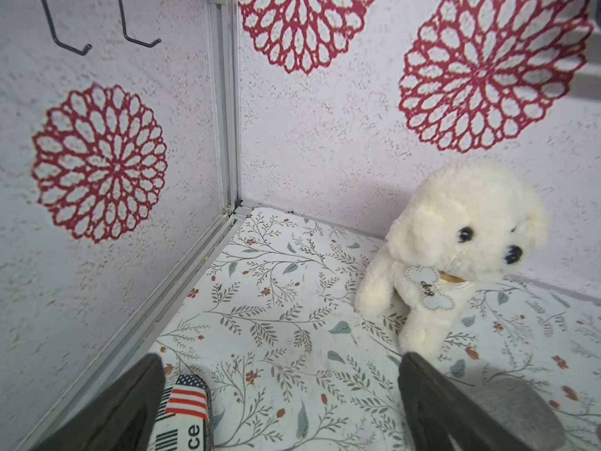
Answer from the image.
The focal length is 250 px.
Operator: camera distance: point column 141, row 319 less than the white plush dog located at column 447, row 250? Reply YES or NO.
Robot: NO
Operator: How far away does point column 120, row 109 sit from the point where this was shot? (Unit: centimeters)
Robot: Roughly 27.5 cm.
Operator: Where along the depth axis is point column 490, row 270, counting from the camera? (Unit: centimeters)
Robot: That's 22.9 cm.
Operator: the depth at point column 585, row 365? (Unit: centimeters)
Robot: Roughly 34.5 cm.
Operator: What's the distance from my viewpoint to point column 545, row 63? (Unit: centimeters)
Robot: I'd estimate 33.1 cm.
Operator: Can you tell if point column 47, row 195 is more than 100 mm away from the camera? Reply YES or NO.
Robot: YES
